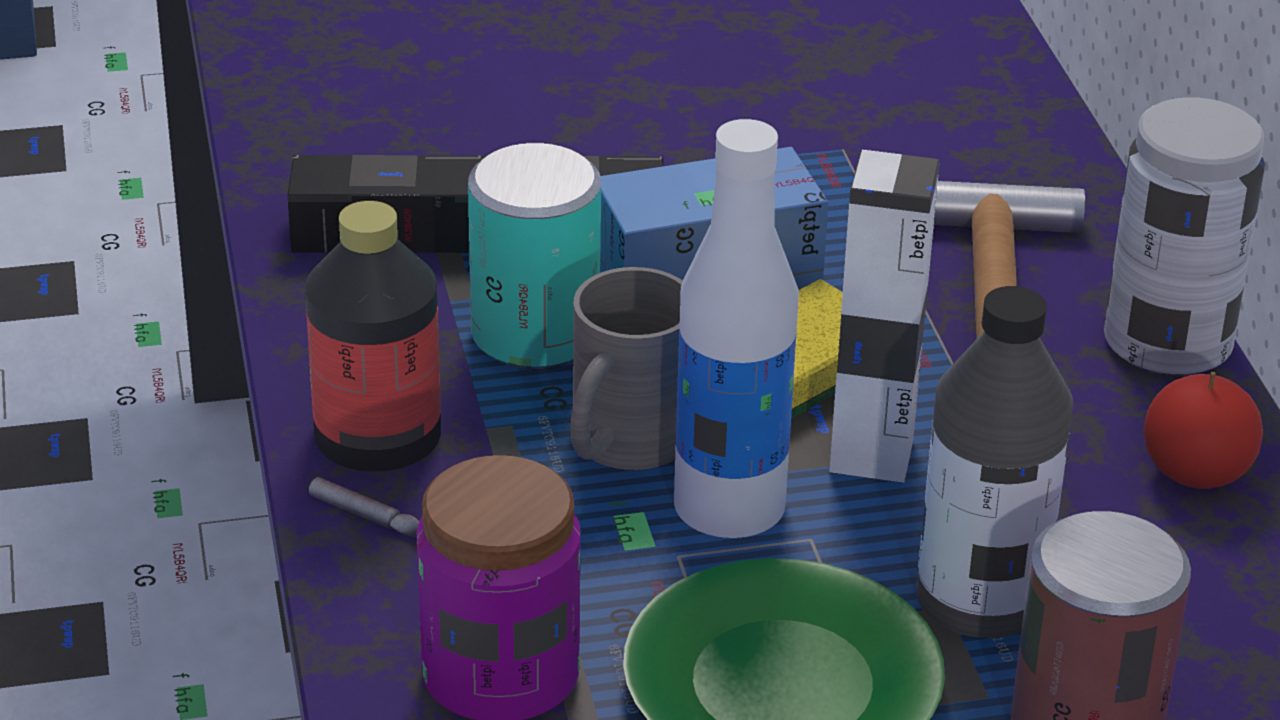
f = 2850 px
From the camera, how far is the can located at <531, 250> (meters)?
1.57 m.
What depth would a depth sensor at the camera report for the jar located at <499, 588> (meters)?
1.33 m.
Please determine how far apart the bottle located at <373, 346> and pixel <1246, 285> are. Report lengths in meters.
0.90 m.
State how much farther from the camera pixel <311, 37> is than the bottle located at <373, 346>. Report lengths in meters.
0.42 m.
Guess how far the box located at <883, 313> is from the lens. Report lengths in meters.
1.48 m.
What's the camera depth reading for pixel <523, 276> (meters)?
1.58 m.
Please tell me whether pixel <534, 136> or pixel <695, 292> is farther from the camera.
Pixel <534, 136>.
